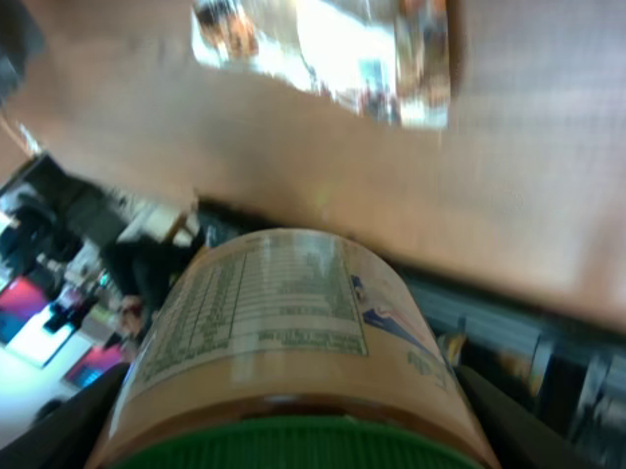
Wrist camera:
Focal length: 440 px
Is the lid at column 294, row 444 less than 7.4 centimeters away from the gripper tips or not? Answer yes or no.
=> Yes.
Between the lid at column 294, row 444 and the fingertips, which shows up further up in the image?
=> The fingertips.
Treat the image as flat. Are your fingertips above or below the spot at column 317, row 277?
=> Below.
